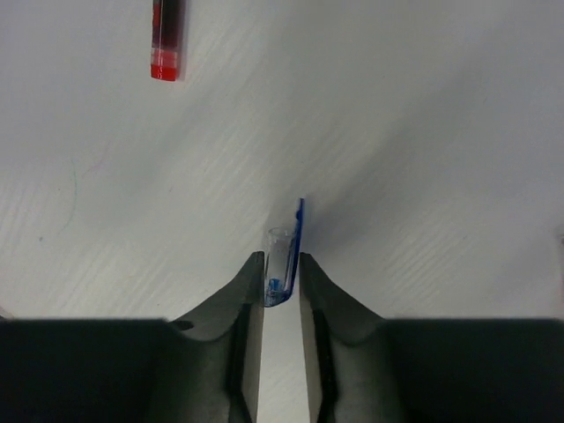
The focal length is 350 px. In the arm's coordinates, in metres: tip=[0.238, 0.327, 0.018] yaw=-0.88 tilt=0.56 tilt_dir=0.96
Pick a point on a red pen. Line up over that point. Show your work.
Red pen: at (167, 12)
Going straight down, the gripper lands at: (283, 255)
Error right in the picture ≈ -0.040 m
Error up in the picture ≈ 0.095 m
Picture right, in the arm's axes = (cos(yaw), sin(yaw)) = (cos(-0.88), sin(-0.88)) = (0.637, -0.771)
Picture up, in the arm's axes = (-sin(yaw), cos(yaw)) = (0.771, 0.637)
Move = error right × picture right + error up × picture up = -0.040 × (0.637, -0.771) + 0.095 × (0.771, 0.637) = (0.048, 0.091) m
Target = tip + move = (0.238, 0.327) + (0.048, 0.091) = (0.286, 0.418) m
Length of the move = √(0.048² + 0.091²) = 0.103 m
Lined up before moving (within 0.02 m)? 0.103 ≥ 0.02, so no
